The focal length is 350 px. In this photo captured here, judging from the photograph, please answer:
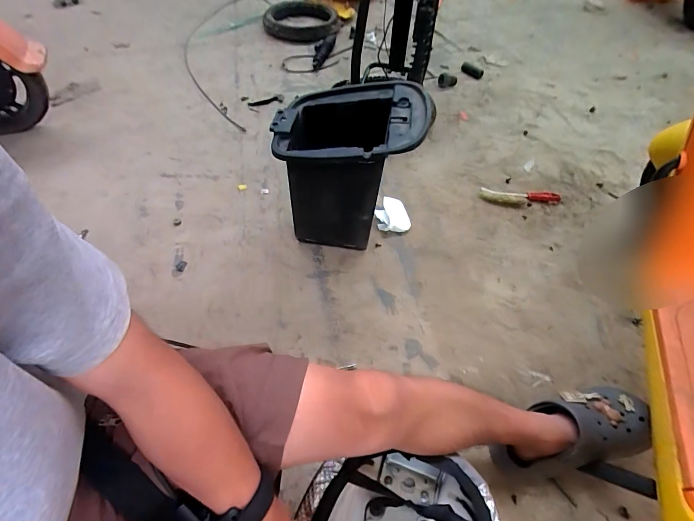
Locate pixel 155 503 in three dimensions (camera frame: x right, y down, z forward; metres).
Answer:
(-0.193, 0.245, 0.352)

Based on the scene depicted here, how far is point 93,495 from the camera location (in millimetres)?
319

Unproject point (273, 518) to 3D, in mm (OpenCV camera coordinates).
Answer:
(-73, 257, 347)

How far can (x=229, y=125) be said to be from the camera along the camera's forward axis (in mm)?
1030

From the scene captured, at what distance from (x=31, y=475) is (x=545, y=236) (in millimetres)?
1032

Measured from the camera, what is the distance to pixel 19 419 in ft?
0.693

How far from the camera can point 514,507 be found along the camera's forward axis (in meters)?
0.581

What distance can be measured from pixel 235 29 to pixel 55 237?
1.271 m

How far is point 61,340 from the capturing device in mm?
242

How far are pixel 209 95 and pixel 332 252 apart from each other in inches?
26.56

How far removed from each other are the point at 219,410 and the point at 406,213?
682 mm

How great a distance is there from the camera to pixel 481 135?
1.129 m

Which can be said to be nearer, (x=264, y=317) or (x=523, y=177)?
(x=264, y=317)

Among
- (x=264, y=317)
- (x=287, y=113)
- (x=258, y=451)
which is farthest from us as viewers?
(x=264, y=317)

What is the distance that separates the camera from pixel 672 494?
0.424m

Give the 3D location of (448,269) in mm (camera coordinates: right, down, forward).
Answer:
(242, 22, 831)

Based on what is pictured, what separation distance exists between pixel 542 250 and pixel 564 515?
567 mm

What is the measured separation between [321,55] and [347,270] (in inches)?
28.80

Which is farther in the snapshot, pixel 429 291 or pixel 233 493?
pixel 429 291

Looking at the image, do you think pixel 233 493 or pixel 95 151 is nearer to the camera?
pixel 233 493

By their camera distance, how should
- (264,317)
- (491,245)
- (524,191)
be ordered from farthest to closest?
(524,191)
(491,245)
(264,317)

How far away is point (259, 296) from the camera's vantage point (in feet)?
2.608

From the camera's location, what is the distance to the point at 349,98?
68.4cm
